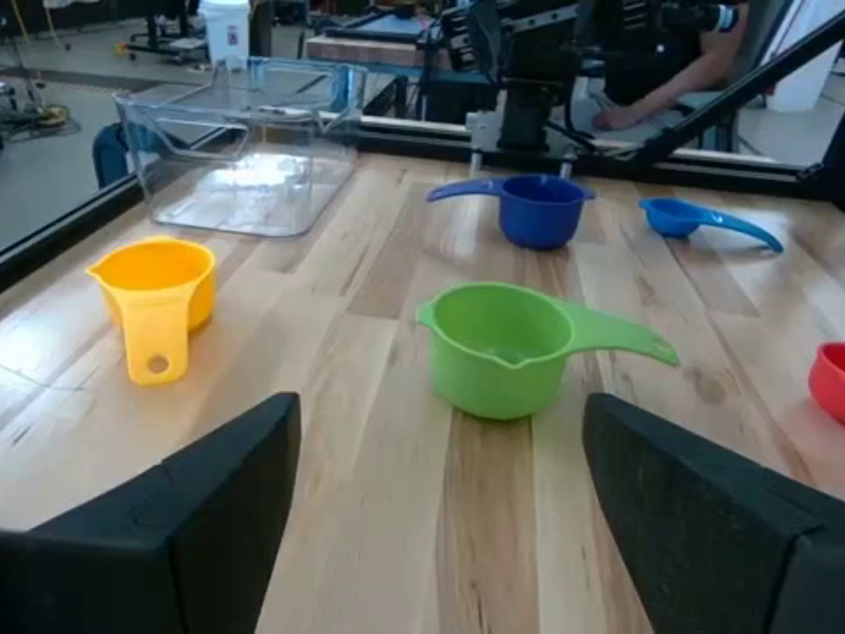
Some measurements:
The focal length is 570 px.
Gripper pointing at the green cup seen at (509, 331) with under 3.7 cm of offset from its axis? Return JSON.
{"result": false}
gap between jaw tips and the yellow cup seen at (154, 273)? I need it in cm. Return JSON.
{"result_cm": 33.0}
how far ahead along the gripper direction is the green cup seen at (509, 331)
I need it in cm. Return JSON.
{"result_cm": 23.0}
